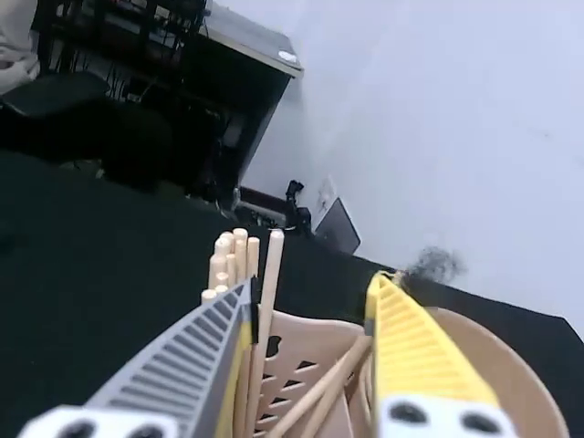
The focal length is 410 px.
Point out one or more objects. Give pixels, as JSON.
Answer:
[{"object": "basket wall", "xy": [301, 350]}]

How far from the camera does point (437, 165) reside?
48.59 inches

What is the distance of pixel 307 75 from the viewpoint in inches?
72.60

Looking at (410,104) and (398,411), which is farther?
(410,104)

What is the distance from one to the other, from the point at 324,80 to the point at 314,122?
192 millimetres

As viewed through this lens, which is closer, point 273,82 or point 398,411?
point 398,411

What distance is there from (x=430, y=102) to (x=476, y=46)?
20.3cm

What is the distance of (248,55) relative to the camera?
5.167 feet

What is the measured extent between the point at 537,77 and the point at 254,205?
4.531ft

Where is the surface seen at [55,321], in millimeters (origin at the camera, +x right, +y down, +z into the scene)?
(-166, 79, 305)

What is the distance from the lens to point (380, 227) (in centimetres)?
142.8

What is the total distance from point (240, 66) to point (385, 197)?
78.7cm

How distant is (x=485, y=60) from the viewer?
1.16 meters

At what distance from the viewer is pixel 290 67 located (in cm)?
162.6

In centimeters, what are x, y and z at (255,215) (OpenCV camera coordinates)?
(-13.2, 1.1, 202.8)

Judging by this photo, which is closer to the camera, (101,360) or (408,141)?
(101,360)

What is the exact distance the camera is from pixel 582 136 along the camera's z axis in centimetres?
85.5

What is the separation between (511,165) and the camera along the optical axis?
0.99 metres
